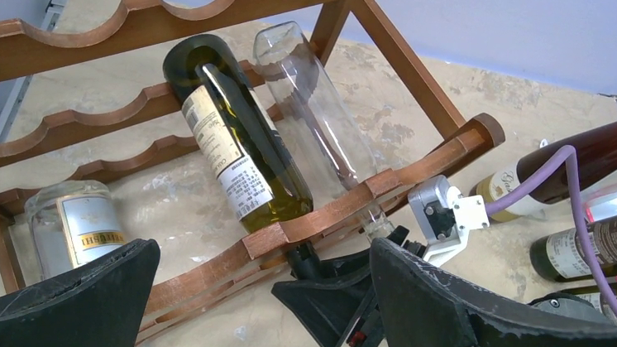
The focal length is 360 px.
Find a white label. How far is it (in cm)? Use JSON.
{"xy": [86, 211], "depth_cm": 37.1}
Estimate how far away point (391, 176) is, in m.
0.251
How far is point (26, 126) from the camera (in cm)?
48.1
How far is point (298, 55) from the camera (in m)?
0.386
